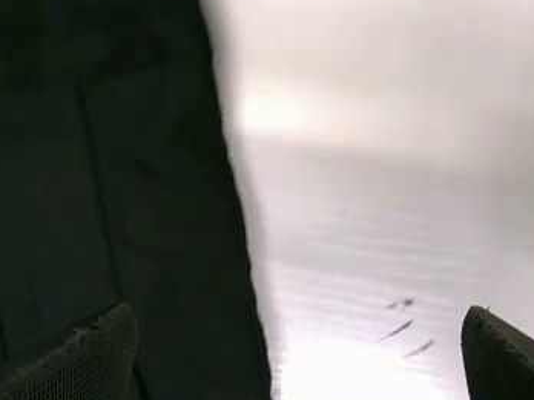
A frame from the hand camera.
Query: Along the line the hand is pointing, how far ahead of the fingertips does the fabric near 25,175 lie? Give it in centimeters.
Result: 6.8 cm.
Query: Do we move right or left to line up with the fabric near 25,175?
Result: Left.
